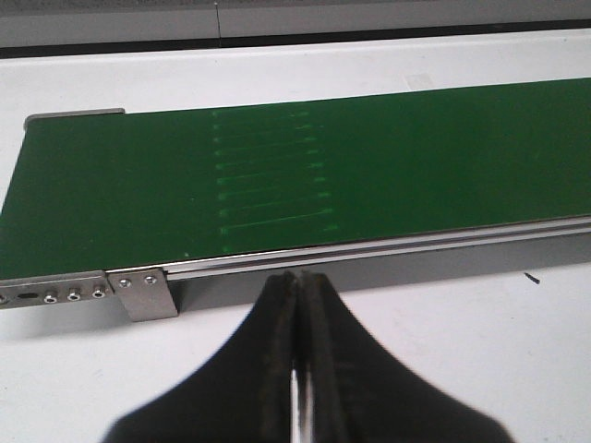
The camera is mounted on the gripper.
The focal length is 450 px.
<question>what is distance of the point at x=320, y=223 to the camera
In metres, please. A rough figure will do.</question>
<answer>0.32</answer>
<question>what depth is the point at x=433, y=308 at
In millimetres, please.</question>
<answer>362</answer>
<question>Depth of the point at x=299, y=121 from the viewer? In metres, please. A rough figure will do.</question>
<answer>0.39</answer>
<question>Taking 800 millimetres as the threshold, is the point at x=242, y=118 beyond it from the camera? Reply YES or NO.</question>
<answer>NO</answer>
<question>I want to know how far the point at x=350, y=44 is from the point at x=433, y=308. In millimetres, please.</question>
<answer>362</answer>
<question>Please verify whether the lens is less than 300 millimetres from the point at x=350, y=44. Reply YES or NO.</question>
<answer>NO</answer>
